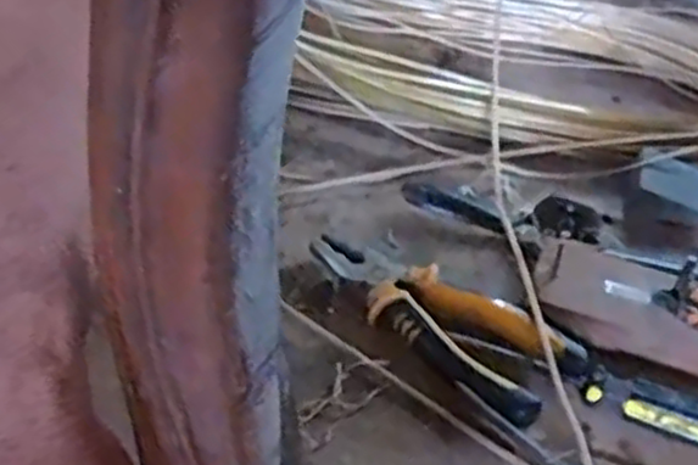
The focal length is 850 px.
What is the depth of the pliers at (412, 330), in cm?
46.9
